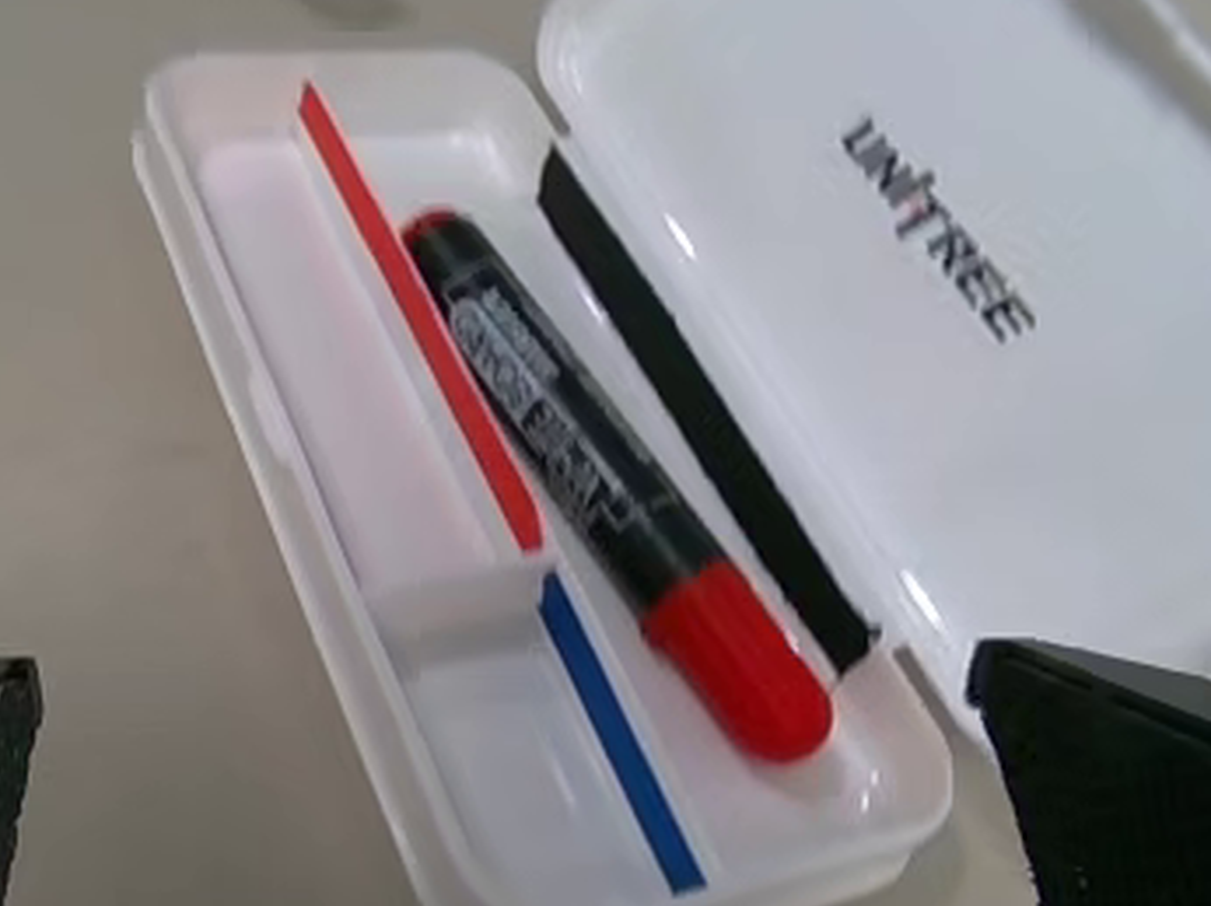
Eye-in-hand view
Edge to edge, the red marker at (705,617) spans 19 mm.
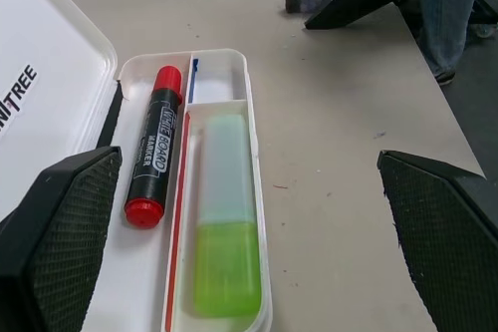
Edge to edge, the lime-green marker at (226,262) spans 25 mm.
